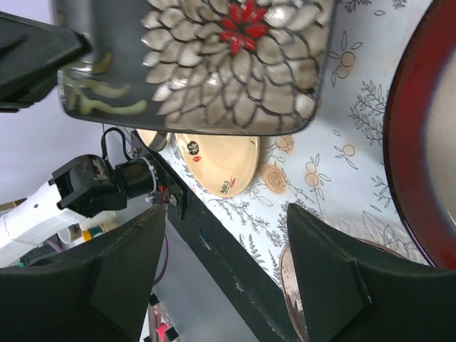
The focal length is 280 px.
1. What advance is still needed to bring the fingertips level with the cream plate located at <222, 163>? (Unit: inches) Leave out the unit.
5.0
